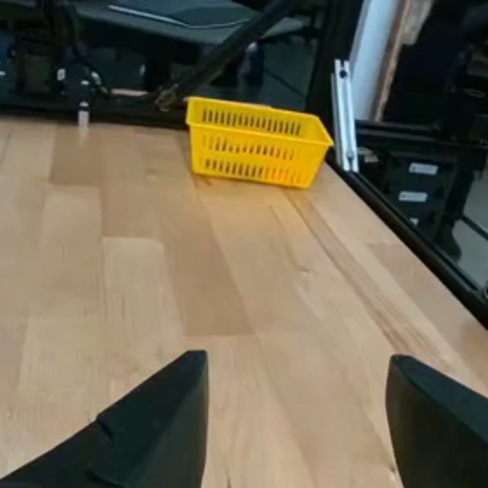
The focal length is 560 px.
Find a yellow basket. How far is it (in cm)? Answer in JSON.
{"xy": [257, 143], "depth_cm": 58.3}
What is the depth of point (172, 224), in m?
0.485
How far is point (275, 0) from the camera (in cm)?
67.7
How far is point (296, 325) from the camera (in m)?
0.383
